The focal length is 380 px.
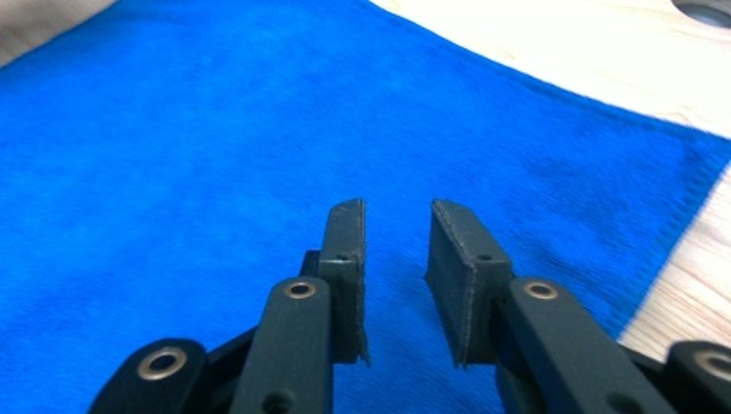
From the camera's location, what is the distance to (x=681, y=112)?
161 millimetres

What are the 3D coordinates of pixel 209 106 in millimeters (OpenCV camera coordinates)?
(-76, -49, 183)

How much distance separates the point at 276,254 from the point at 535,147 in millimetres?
115

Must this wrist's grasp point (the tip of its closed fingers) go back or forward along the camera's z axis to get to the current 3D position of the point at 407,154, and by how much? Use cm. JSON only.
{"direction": "forward", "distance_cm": 4.8}

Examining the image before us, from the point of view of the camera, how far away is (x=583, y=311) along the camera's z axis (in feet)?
0.208

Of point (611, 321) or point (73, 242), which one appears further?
point (73, 242)

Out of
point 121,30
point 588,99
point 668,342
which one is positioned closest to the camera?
point 668,342

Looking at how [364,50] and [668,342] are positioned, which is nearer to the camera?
[668,342]

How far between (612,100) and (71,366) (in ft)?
0.778

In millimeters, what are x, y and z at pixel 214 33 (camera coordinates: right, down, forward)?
(-85, -98, 211)

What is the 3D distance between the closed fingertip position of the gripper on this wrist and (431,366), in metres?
0.046

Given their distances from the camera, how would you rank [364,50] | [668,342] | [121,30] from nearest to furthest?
[668,342], [364,50], [121,30]

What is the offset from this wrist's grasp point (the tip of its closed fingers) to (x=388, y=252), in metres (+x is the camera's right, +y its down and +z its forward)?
(0.000, 0.010, 0.026)

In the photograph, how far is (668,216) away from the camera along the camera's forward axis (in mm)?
138

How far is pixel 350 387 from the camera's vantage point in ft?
0.383

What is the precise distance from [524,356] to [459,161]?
4.16 inches

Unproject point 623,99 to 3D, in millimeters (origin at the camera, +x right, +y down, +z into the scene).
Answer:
(117, -48, 168)

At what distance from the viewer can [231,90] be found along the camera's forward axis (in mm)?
187

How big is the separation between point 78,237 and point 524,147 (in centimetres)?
18.7

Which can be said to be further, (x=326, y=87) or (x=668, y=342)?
(x=326, y=87)

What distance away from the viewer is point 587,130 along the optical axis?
0.526ft

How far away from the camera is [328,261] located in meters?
0.075

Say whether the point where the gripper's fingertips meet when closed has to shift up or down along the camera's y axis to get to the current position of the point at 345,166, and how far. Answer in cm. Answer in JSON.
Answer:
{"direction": "up", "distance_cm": 2.4}

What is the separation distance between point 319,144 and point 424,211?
0.056 metres

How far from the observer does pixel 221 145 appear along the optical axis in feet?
0.557

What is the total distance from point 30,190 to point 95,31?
0.369ft

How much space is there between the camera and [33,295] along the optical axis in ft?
0.454
